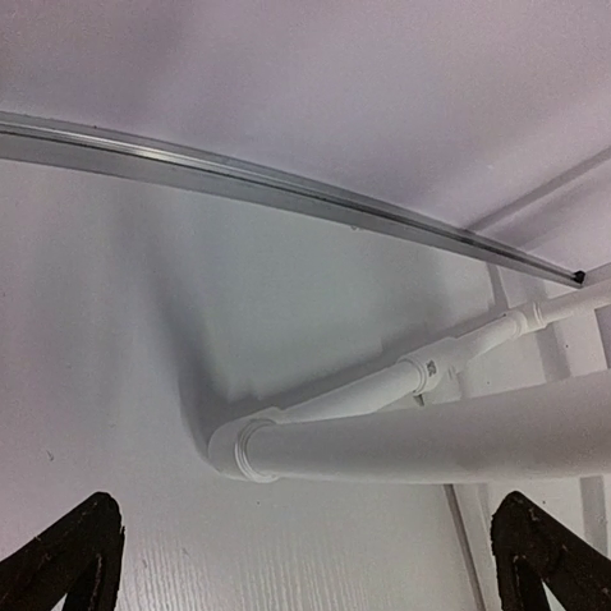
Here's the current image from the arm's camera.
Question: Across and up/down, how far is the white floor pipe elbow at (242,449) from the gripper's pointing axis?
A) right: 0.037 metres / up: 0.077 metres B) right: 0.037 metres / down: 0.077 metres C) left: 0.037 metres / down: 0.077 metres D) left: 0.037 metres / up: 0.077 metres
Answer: C) left: 0.037 metres / down: 0.077 metres

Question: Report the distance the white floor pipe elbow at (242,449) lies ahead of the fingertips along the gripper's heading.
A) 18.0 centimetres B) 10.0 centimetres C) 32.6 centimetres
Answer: B) 10.0 centimetres

